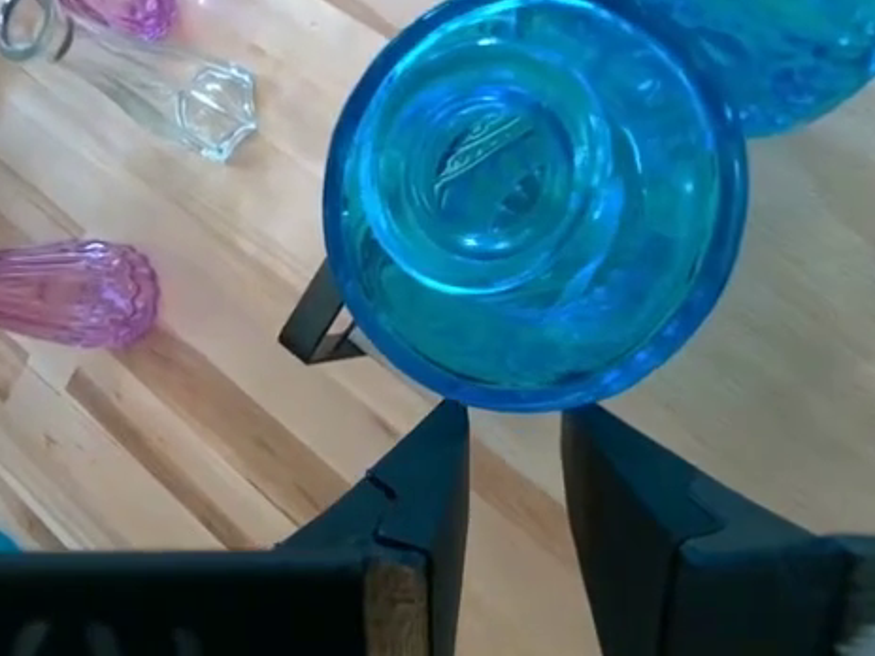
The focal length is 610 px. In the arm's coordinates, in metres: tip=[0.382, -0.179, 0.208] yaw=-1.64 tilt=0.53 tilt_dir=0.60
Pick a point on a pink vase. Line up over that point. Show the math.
Pink vase: at (12, 287)
Going straight down, the gripper lands at: (623, 372)
Gap right in the picture ≈ -0.306 m
Gap up in the picture ≈ 0.044 m
Picture right, in the arm's axes = (cos(yaw), sin(yaw)) = (cos(-1.64), sin(-1.64)) = (-0.069, -0.998)
Picture up, in the arm's axes = (-sin(yaw), cos(yaw)) = (0.998, -0.069)
Move = gap right × picture right + gap up × picture up = -0.306 × (-0.069, -0.998) + 0.044 × (0.998, -0.069) = (0.065, 0.302) m
New position = tip + move = (0.382, -0.179) + (0.065, 0.302) = (0.447, 0.123) m
Length of the move = √(0.065² + 0.302²) = 0.309 m
Lined up to begin with (within 0.02 m)? 0.309 ≥ 0.02, so no
